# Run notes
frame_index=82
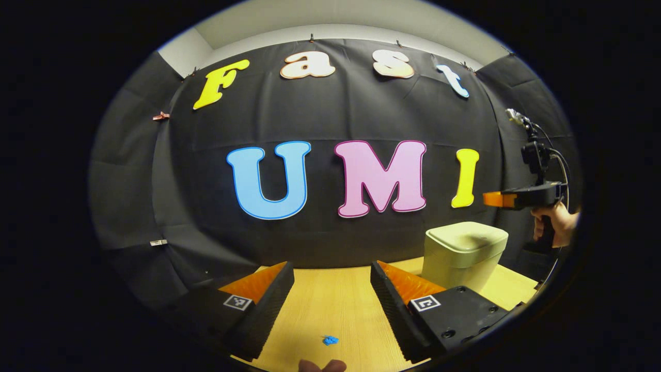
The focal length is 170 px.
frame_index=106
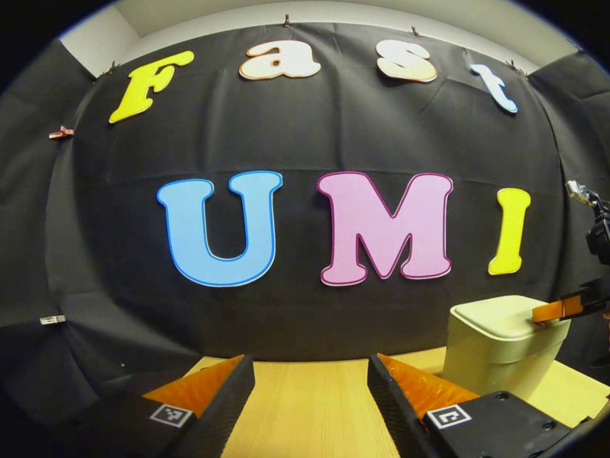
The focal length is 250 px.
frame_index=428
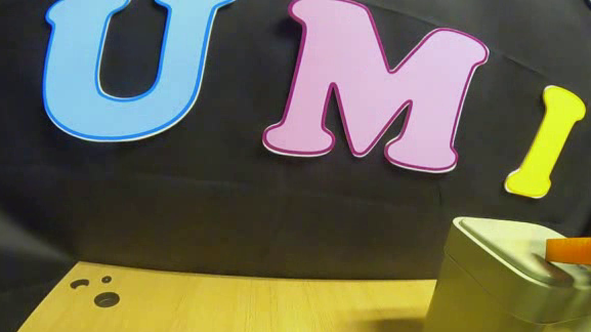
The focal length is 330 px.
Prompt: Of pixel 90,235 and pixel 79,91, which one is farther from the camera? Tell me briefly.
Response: My answer is pixel 90,235.

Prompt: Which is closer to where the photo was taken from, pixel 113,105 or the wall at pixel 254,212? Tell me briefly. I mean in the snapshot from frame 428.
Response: It looks like pixel 113,105 is nearer.

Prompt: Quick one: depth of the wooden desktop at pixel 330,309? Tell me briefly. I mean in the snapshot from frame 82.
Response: It's 40.4 cm away.

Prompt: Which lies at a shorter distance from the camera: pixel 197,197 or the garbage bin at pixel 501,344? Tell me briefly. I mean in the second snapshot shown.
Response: The closer one is the garbage bin at pixel 501,344.

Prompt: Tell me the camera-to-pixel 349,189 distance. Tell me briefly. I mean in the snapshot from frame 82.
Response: Approximately 57.8 cm.

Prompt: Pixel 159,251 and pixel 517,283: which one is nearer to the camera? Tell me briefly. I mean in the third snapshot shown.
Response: That would be pixel 517,283.

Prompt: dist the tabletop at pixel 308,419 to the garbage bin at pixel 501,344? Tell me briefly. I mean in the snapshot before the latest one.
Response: Best guess: 43.0 cm.

